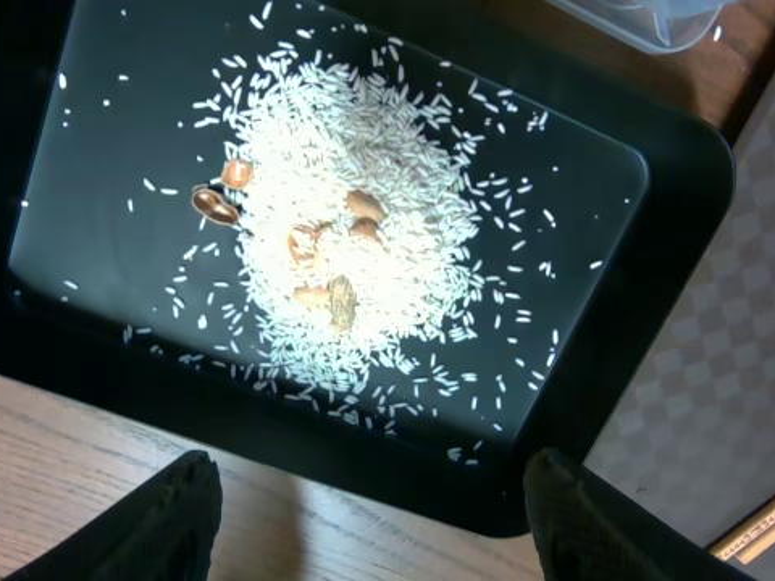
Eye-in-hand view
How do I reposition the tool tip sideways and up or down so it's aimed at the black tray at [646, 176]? right by 122 mm, up by 17 mm
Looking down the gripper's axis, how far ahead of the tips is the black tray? around 156 mm
